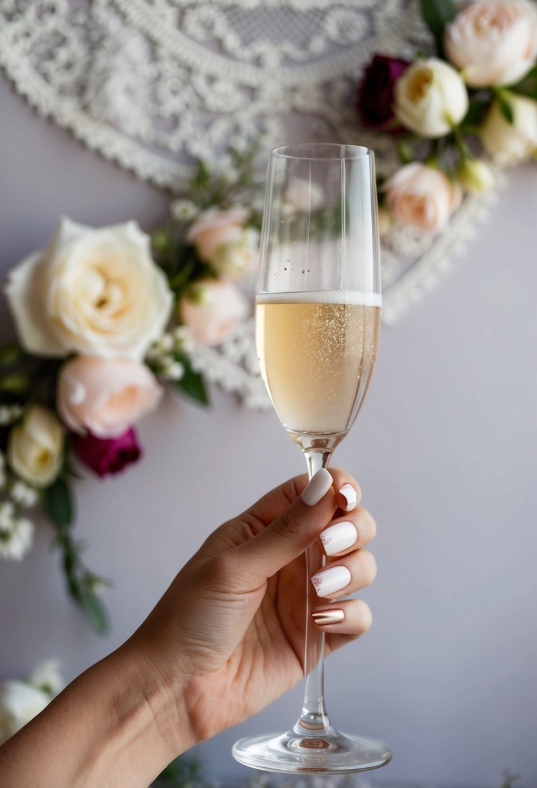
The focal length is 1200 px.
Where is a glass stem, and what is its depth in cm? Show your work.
Pixel: (313, 636)
Edges: (313, 735), (316, 449)
Size in pixels = √((316 − 313)² + (735 − 449)²) = 286 px
True size ≈ 10.7 cm
Depth = focal length × true size / size in pixels = 1200 × 10.7 / 286 = 44.9 cm
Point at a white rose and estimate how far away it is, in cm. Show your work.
Pixel: (91, 294)
Edges: (8, 302), (168, 286)
Size in pixels = √((168 − 8)² + (302 − 286)²) = 161 px
True size ≈ 8.7 cm
Depth = focal length × true size / size in pixels = 1200 × 8.7 / 161 = 64.8 cm
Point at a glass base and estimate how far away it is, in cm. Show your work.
Pixel: (311, 752)
Edges: (231, 751), (390, 754)
Size in pixels = √((390 − 231)² + (754 − 751)²) = 159 px
True size ≈ 5.8 cm
Depth = focal length × true size / size in pixels = 1200 × 5.8 / 159 = 43.8 cm
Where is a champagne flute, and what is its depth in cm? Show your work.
Pixel: (317, 380)
Edges: (313, 772), (322, 143)
Size in pixels = √((322 − 313)² + (772 − 143)²) = 629 px
True size ≈ 22.6 cm
Depth = focal length × true size / size in pixels = 1200 × 22.6 / 629 = 43.1 cm
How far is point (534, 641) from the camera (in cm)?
71.6
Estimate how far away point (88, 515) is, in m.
0.718
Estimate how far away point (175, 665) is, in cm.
46.6
